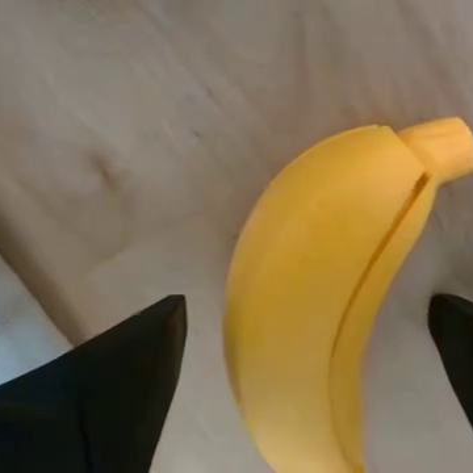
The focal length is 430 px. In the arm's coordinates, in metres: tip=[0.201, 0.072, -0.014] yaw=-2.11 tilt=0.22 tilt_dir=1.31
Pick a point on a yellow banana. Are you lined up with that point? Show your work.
Yellow banana: pixel (326, 302)
Going straight down, the gripper lands at: (309, 309)
Offset right in the image ≈ 0.006 m
Offset up in the image ≈ 0.016 m
Image right, in the arm's axes = (cos(yaw), sin(yaw)) = (cos(-2.11), sin(-2.11)) = (-0.513, -0.858)
Image up, in the arm's axes = (-sin(yaw), cos(yaw)) = (0.858, -0.513)
Move = offset right × image right + offset up × image up = 0.006 × (-0.513, -0.858) + 0.016 × (0.858, -0.513) = (0.011, -0.013) m
Target = tip + move = (0.201, 0.072) + (0.011, -0.013) = (0.212, 0.059) m
Length of the move = √(0.011² + (-0.013)²) = 0.017 m
Lined up (within 0.02 m)? 0.017 < 0.02, so yes
